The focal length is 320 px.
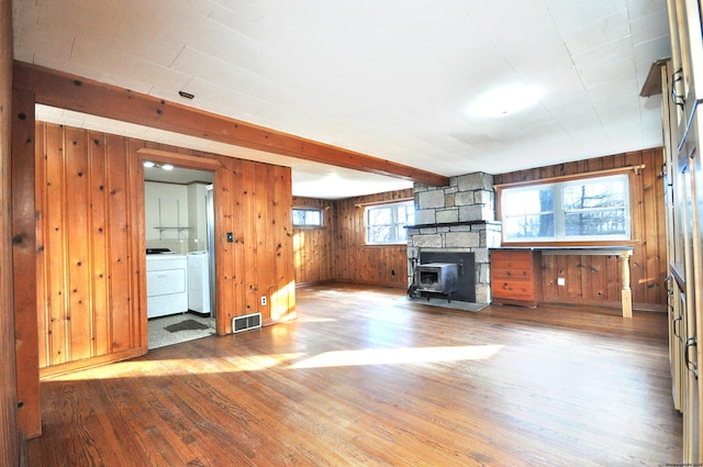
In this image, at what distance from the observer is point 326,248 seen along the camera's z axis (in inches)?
344

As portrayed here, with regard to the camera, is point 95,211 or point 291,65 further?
point 95,211

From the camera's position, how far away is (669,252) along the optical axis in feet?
7.18

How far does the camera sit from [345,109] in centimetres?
261

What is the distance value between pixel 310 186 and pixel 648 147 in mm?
5318

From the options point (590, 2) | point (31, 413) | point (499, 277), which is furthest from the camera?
point (499, 277)

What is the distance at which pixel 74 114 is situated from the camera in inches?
103

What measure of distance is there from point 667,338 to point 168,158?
5.50 metres

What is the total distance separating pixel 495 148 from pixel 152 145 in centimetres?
394

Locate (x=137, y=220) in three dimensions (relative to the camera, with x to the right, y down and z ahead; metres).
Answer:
(-2.19, -0.14, 3.27)

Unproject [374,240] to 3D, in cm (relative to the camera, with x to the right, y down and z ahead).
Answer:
(58, 17, 816)

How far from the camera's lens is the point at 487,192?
17.9 ft

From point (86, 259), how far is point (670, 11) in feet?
13.6

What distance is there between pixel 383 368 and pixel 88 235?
297cm

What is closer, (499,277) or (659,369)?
(659,369)

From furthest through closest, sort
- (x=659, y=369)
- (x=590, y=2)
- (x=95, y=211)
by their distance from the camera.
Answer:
(x=95, y=211)
(x=659, y=369)
(x=590, y=2)

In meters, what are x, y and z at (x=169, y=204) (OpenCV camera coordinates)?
(-3.16, -0.50, 5.55)

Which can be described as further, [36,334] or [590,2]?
[36,334]

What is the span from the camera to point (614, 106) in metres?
2.75

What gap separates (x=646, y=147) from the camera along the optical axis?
4199 millimetres

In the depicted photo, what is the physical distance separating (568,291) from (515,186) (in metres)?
1.88

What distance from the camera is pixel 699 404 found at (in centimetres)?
96

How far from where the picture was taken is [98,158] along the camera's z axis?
304cm
